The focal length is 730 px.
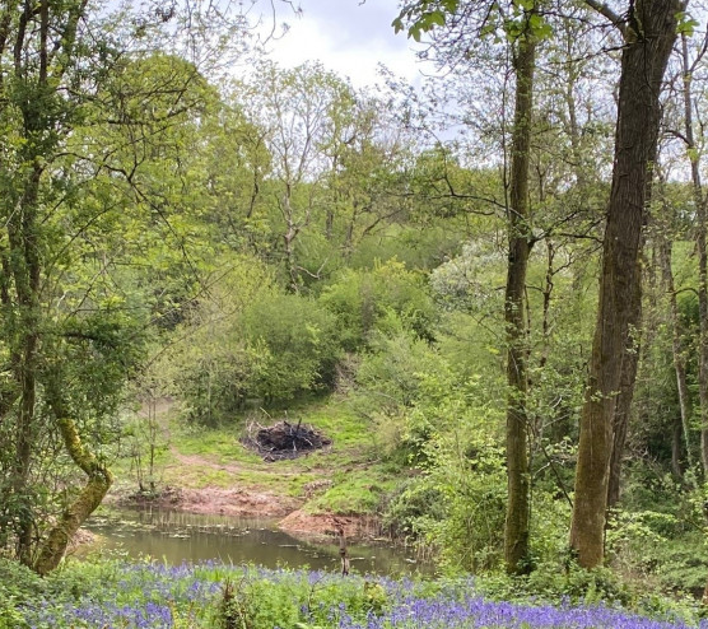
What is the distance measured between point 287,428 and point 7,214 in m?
30.1

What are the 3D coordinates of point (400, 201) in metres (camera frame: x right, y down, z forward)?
(0.72, -1.75, 11.47)

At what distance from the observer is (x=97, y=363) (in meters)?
8.65

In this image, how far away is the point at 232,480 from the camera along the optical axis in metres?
32.2

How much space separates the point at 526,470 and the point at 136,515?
20236mm

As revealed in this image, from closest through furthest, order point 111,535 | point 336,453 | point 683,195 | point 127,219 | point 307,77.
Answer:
1. point 127,219
2. point 683,195
3. point 111,535
4. point 336,453
5. point 307,77

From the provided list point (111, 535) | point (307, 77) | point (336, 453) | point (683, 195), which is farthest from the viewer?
point (307, 77)

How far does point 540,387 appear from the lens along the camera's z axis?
405 inches

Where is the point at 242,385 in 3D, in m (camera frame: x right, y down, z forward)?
(-5.96, 3.79, 38.77)

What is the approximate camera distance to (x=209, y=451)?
36.2m

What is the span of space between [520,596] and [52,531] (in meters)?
5.77

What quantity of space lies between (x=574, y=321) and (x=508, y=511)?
7.09 metres

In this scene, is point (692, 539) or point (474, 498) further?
point (692, 539)

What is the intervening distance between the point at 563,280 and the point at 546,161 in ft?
18.6

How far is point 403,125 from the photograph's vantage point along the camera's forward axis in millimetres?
11601

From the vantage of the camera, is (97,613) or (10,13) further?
(10,13)

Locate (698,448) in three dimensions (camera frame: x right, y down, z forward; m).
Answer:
(10.13, 3.96, 21.65)

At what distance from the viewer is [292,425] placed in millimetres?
37398

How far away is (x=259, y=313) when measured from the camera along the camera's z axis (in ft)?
134

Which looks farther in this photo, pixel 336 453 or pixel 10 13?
pixel 336 453

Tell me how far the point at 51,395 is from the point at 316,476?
81.2 feet

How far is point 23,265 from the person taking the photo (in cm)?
819

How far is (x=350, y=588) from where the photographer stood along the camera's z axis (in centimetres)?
660
